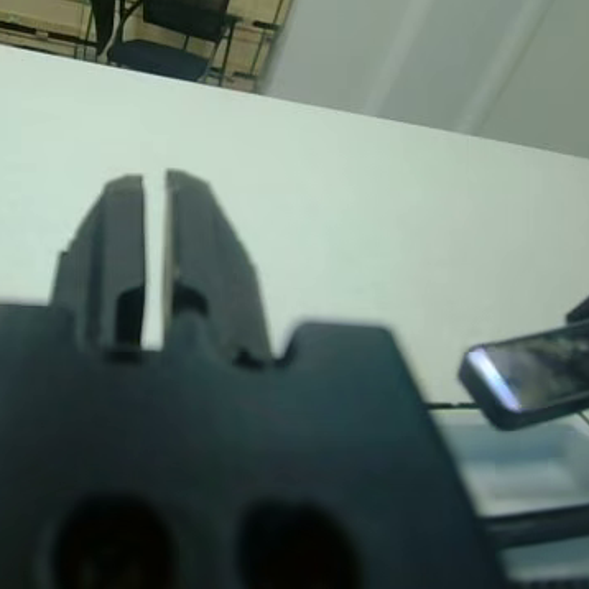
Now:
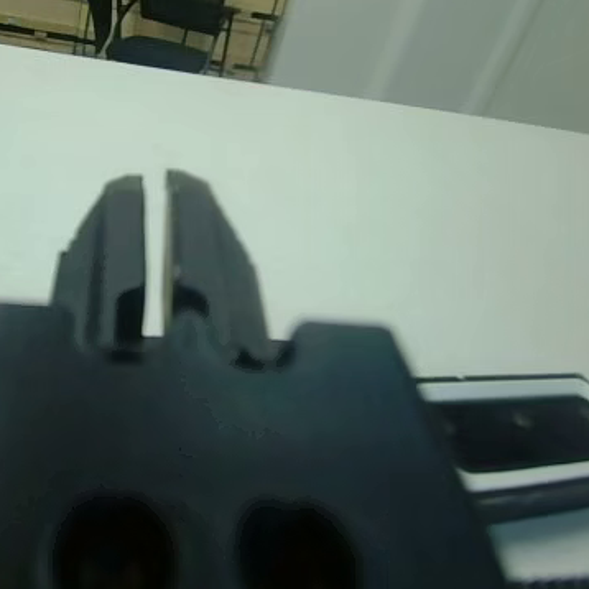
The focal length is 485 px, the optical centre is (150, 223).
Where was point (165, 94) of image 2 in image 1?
[166, 102]
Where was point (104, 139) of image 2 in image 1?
[104, 145]
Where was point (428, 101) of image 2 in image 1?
[424, 116]
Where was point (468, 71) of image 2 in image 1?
[464, 88]
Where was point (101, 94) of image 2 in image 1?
[102, 100]
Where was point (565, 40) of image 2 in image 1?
[561, 62]
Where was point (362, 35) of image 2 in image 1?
[362, 48]
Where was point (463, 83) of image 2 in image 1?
[459, 100]
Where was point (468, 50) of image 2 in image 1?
[465, 67]
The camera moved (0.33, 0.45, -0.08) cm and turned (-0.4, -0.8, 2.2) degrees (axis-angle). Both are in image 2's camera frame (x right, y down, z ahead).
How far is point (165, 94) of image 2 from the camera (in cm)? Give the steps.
Match in image 1: (166, 102)
Lens distortion: small
Without the rotation = (166, 102) rotated by (0.4, 0.8, -2.2) degrees = (168, 98)
Disparity in y = 98 − 94 = 4 px, too small to triangulate
Estimated depth ≈ 56.2 cm
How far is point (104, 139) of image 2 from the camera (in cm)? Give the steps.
Match in image 1: (104, 145)
Lens distortion: small
Without the rotation = (104, 145) rotated by (0.4, 0.8, -2.2) degrees = (108, 143)
Disparity in x = 108 − 104 = 4 px, too small to triangulate
Estimated depth ≈ 41.2 cm
